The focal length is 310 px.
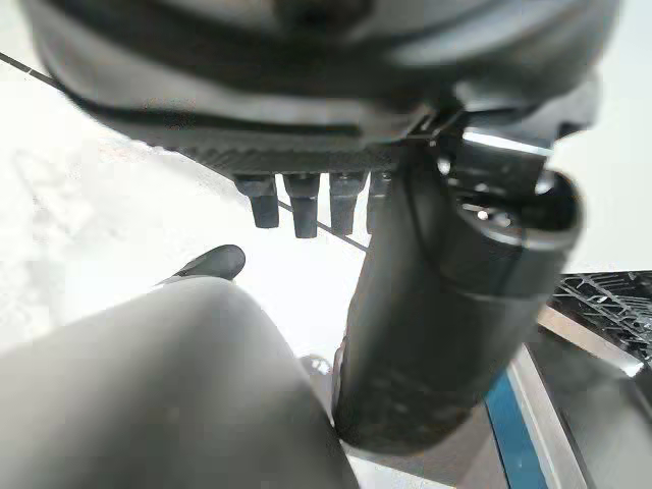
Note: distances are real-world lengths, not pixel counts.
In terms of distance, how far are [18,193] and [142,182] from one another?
0.636ft

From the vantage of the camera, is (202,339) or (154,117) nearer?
(154,117)

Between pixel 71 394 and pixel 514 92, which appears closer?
pixel 514 92

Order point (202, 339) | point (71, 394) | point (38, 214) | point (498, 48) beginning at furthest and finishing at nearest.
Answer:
point (38, 214) > point (202, 339) > point (71, 394) > point (498, 48)

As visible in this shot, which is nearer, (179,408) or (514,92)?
(514,92)

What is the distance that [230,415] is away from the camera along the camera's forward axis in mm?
73

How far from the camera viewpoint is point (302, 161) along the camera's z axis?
6.7 centimetres

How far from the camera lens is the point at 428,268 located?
0.136 feet

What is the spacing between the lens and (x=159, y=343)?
0.078 meters

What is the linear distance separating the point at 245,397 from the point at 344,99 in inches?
2.93

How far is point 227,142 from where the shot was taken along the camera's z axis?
2.30 inches

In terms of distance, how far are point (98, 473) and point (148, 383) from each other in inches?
0.71

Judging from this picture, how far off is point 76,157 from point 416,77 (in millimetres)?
721

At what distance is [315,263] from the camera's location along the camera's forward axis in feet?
2.071

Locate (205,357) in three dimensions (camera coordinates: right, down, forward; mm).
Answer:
(-37, 27, 86)

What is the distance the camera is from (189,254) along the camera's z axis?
573 mm

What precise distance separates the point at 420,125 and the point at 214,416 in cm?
7.2

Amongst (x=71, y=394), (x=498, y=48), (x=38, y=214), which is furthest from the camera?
(x=38, y=214)

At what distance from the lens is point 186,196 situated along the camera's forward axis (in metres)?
0.588

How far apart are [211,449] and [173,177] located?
623mm

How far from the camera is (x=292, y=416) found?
0.084m

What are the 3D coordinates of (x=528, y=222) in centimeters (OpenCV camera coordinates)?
(2.8, -0.5, 4.5)

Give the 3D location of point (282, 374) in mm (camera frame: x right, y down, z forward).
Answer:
(-17, 35, 94)
